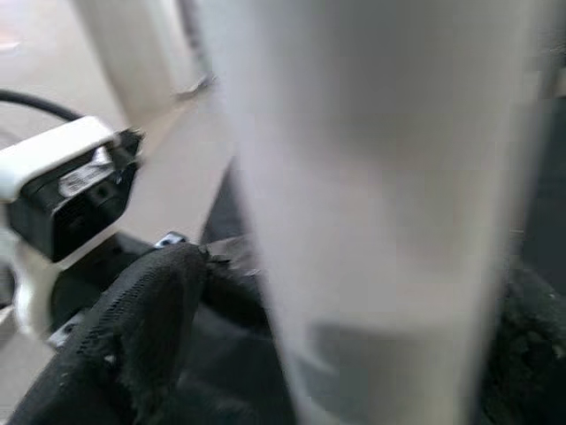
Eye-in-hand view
Query: Camera distance of the point at (x=114, y=187)?
A. 0.151 metres B. 0.080 metres
Result: A
Query: i need the depth for the point at (x=49, y=159)
A. 0.350 metres B. 0.216 metres C. 0.134 metres D. 0.083 metres
Result: C
Query: Which sits closer to the camera, the point at (x=392, y=35) or the point at (x=111, y=166), in this frame?
A. the point at (x=392, y=35) B. the point at (x=111, y=166)
Result: A
Query: distance from camera to the point at (x=415, y=132)?
A. 0.011 metres B. 0.005 metres C. 0.021 metres D. 0.043 metres
Result: D
Query: For the point at (x=80, y=363) and the point at (x=80, y=214), which is farther from the camera?
A. the point at (x=80, y=214) B. the point at (x=80, y=363)
Result: A
Query: Estimate the true distance between the point at (x=111, y=166) and the point at (x=49, y=159).
A. 0.005 metres B. 0.010 metres C. 0.021 metres
Result: C
